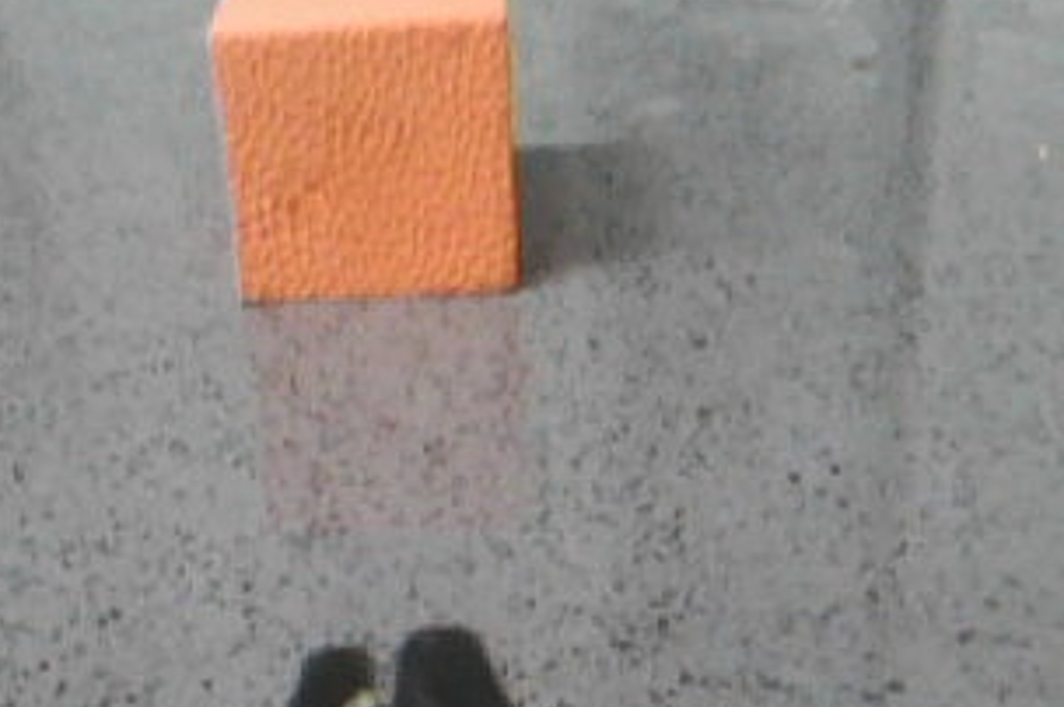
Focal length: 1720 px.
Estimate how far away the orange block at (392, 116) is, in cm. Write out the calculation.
Real size ≈ 5.7 cm
Edges: (226, 125), (513, 110)
Size in the image = sqrt((513 - 226)^2 + (125 - 110)^2) = 287 px
Distance = focal length * real size / size in the image = 1720 * 5.7 / 287 = 34.2 cm
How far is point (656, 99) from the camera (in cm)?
45.5
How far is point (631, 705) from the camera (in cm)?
24.3
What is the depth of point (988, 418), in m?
0.30
